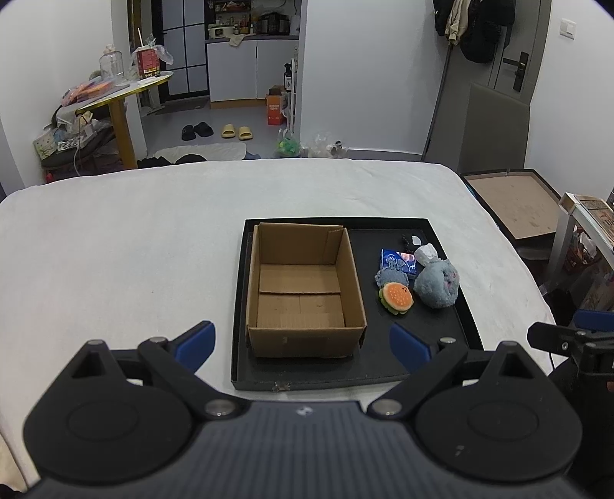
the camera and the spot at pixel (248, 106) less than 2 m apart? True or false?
false
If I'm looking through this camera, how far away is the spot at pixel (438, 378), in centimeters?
approximately 7 cm
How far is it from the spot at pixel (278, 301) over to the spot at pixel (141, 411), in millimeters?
approximately 426 mm
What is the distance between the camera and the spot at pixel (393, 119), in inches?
approximately 66 in
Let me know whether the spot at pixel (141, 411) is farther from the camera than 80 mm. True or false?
false
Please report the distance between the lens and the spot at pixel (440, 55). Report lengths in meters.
approximately 1.33 m
